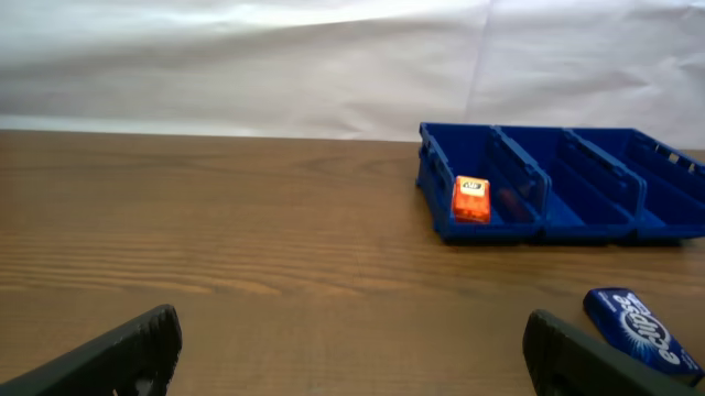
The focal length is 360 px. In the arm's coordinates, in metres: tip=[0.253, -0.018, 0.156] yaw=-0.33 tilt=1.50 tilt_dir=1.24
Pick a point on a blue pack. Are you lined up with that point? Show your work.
Blue pack: pixel (635, 333)
Going straight down, the gripper lands: below the picture
Offset right in the picture ≈ 0.219 m
Offset up in the picture ≈ 0.126 m
Picture right, in the arm's axes = (cos(yaw), sin(yaw)) = (cos(-0.33), sin(-0.33)) = (0.946, -0.324)
Picture up, in the arm's axes = (-sin(yaw), cos(yaw)) = (0.324, 0.946)
Move = offset right * picture right + offset up * picture up = 0.219 * (0.946, -0.324) + 0.126 * (0.324, 0.946) = (0.248, 0.048) m
New position = tip + move = (0.253, -0.018) + (0.248, 0.048) = (0.501, 0.030) m
Distance to move = sqrt(0.248^2 + 0.048^2) = 0.253 m
Lined up (within 0.02 m)? 0.253 >= 0.02, so no
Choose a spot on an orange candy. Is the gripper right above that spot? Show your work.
Orange candy: pixel (470, 188)
Going straight down, the gripper lands: below the picture
Offset right in the picture ≈ 0.128 m
Offset up in the picture ≈ 0.290 m
Picture right, in the arm's axes = (cos(yaw), sin(yaw)) = (cos(-0.33), sin(-0.33)) = (0.946, -0.324)
Picture up, in the arm's axes = (-sin(yaw), cos(yaw)) = (0.324, 0.946)
Move = offset right * picture right + offset up * picture up = 0.128 * (0.946, -0.324) + 0.290 * (0.324, 0.946) = (0.215, 0.233) m
New position = tip + move = (0.253, -0.018) + (0.215, 0.233) = (0.468, 0.215) m
Distance to move = sqrt(0.215^2 + 0.233^2) = 0.317 m
Lined up (within 0.02 m)? 0.317 >= 0.02, so no
